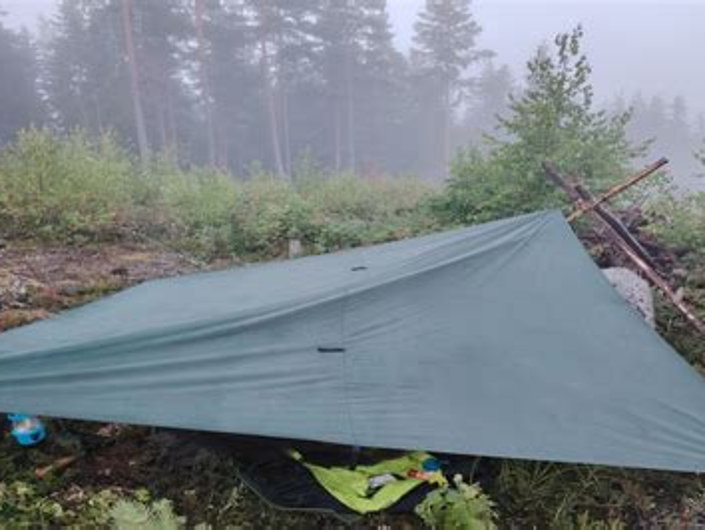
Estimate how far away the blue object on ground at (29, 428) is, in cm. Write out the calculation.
Edge pixels: (10, 430), (46, 430)
Physical size: about 21.4 cm
Size in pixels = 46 - 10 = 36 px
Focal length: about 520 px
Distance from the camera = focal length * physical size / size in pixels = 520 * 21.4 / 36 = 309.1 cm
